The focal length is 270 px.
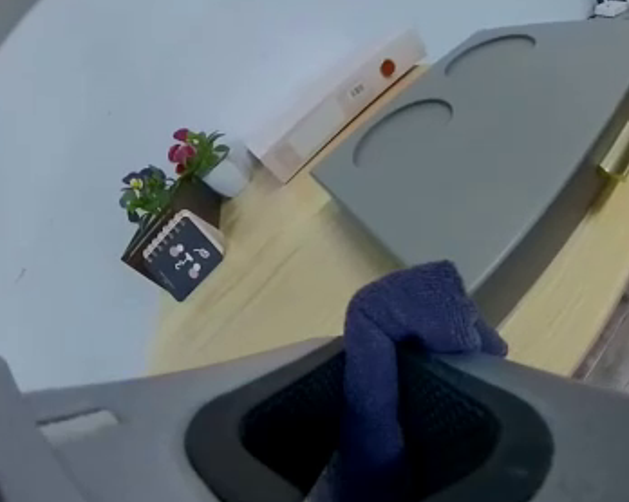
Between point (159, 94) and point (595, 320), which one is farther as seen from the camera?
point (159, 94)

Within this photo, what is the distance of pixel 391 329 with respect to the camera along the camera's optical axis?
97 mm

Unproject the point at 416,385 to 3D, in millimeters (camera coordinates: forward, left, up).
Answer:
(89, -34, -49)

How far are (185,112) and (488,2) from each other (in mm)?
939

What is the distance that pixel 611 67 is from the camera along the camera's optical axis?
72 mm

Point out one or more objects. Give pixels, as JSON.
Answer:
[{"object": "dark blue cloth", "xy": [367, 474]}]

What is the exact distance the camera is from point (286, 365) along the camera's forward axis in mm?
87

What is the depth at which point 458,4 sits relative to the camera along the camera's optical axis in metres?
0.512

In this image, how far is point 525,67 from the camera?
0.394 ft

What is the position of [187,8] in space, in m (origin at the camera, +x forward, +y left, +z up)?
(0.401, 0.278, 0.450)

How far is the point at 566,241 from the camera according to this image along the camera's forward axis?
0.324ft

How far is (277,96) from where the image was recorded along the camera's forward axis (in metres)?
0.537

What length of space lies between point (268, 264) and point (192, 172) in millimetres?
306

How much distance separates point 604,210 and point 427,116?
12.9cm

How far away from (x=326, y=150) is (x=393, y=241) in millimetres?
289

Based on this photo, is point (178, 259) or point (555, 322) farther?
point (178, 259)

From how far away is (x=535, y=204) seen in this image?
0.080 meters
